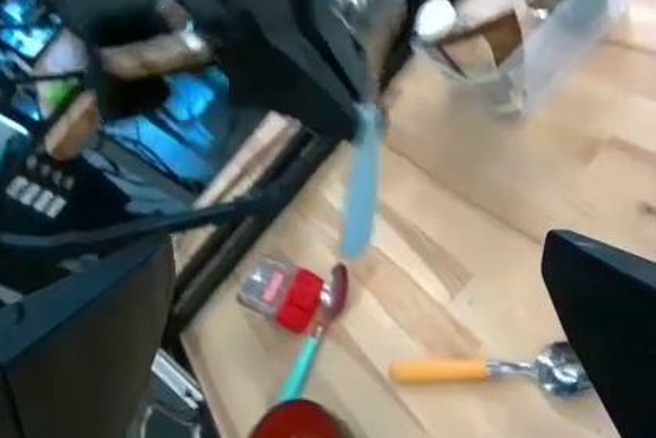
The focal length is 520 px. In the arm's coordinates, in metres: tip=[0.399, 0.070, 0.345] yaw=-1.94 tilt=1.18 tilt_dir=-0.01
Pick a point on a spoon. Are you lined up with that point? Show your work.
Spoon: at (555, 369)
Going straight down, the gripper lands: below the picture
Error right in the picture ≈ -0.066 m
Error up in the picture ≈ 0.076 m
Picture right, in the arm's axes = (cos(yaw), sin(yaw)) = (cos(-1.94), sin(-1.94)) = (-0.361, -0.933)
Picture up, in the arm's axes = (-sin(yaw), cos(yaw)) = (0.933, -0.361)
Move = error right · picture right + error up · picture up = -0.066 · (-0.361, -0.933) + 0.076 · (0.933, -0.361) = (0.095, 0.034) m
New position = tip + move = (0.399, 0.070) + (0.095, 0.034) = (0.494, 0.104) m
Distance to move = √(0.095² + 0.034²) = 0.101 m
Lined up (within 0.02 m)? 0.101 ≥ 0.02, so no
